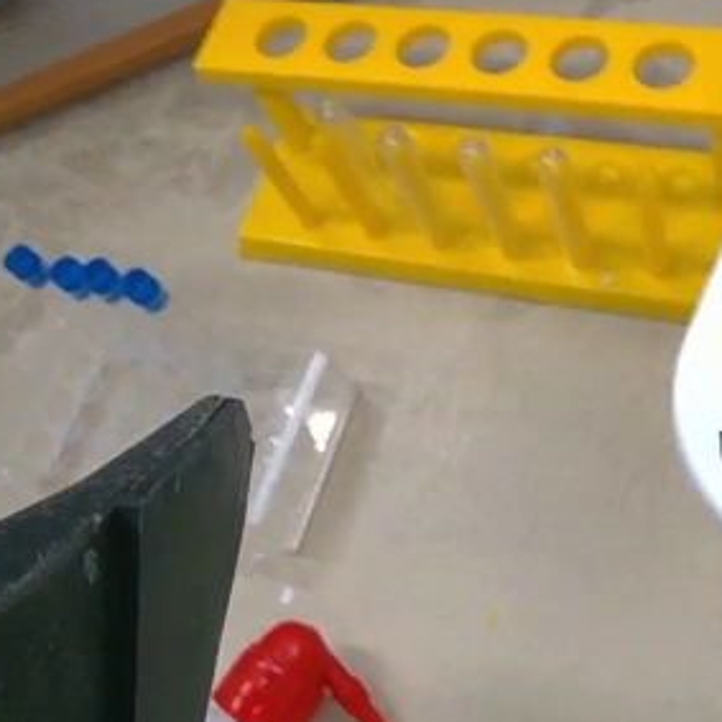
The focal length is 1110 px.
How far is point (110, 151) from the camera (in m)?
0.567
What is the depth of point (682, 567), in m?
0.401
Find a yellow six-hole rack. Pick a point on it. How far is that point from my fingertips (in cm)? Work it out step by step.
Where the fingertips would meet: at (486, 420), depth: about 15.0 cm
Yellow six-hole rack: at (562, 213), depth: about 42.1 cm
Ahead = object depth - fingertip depth = 42.1 - 15.0 = 27.1 cm
Right of the fingertips: about 2.6 cm
Down from the fingertips: about -5.0 cm
Total distance = sqrt(ahead^2 + right^2 + down^2) = sqrt(27.1^2 + 2.6^2 + (-5.0)^2) = 27.7 cm
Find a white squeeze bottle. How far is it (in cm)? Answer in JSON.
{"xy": [284, 672], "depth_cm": 37.5}
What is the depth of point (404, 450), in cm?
45.0
